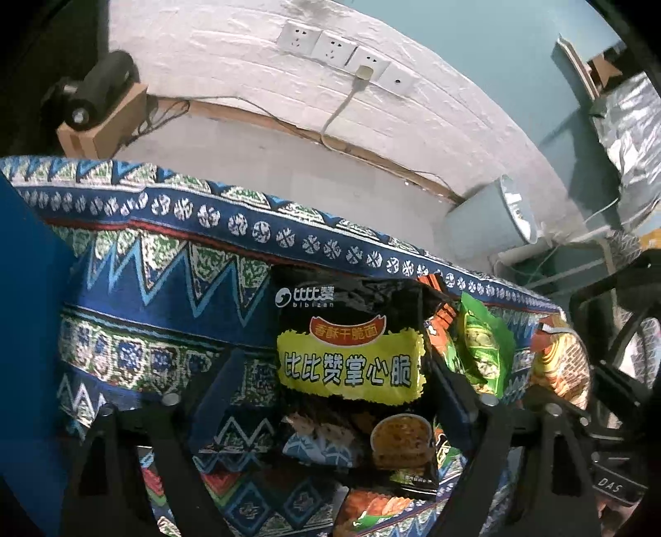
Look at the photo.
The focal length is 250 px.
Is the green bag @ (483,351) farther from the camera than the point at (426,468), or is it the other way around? green bag @ (483,351)
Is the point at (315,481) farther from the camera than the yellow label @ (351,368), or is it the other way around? point at (315,481)
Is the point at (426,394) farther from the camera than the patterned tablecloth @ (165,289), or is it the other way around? patterned tablecloth @ (165,289)
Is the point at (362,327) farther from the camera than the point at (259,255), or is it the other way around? point at (259,255)
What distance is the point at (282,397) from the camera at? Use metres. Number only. 0.113
